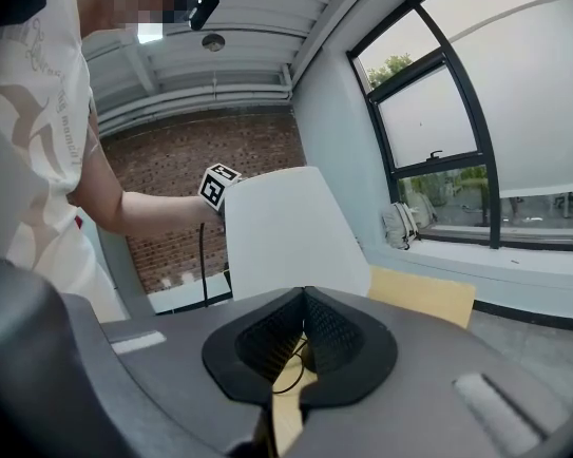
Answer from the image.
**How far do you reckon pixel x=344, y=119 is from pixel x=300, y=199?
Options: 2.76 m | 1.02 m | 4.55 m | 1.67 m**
1.67 m

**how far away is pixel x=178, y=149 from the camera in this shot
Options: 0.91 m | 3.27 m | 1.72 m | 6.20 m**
1.72 m

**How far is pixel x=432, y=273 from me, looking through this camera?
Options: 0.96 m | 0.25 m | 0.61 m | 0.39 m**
0.96 m

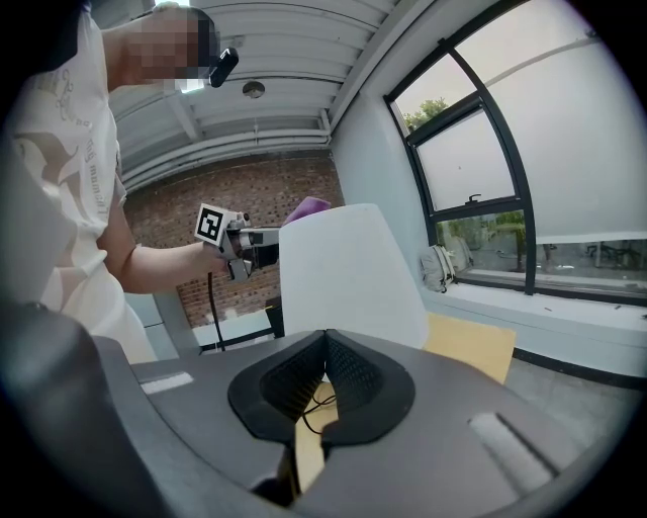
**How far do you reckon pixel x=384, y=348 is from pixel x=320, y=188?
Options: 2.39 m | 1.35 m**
2.39 m

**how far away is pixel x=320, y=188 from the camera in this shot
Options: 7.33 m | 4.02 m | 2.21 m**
2.21 m

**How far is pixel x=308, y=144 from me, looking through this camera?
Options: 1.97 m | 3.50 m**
1.97 m

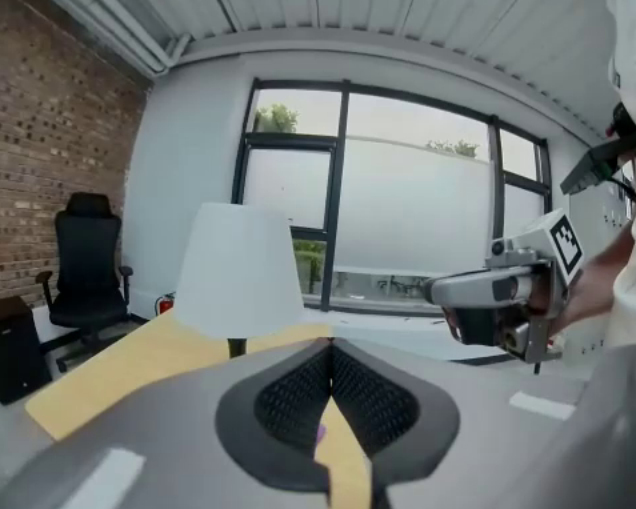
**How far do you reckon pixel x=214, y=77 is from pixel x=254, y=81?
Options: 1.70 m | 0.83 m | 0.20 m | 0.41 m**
0.41 m

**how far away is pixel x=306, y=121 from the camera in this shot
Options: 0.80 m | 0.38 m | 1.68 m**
1.68 m

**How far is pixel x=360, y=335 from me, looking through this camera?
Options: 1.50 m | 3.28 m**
1.50 m

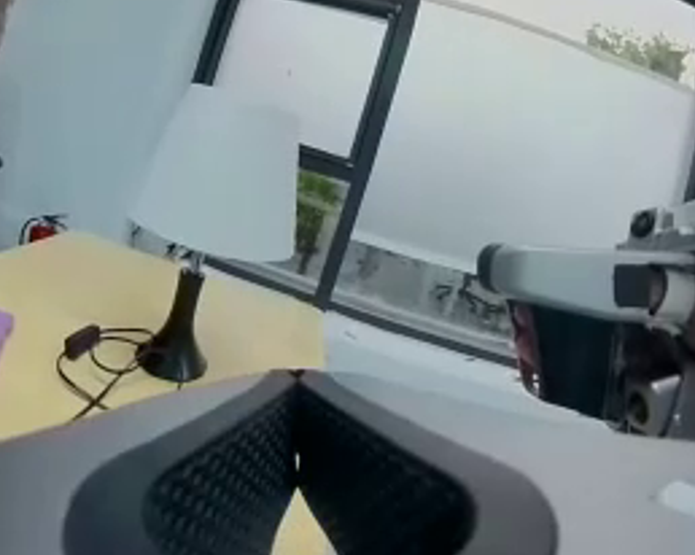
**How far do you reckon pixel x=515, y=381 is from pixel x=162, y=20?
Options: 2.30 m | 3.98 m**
2.30 m

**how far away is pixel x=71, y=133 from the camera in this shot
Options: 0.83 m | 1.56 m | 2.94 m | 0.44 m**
1.56 m

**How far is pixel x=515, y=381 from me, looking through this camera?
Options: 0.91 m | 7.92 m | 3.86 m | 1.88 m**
1.88 m

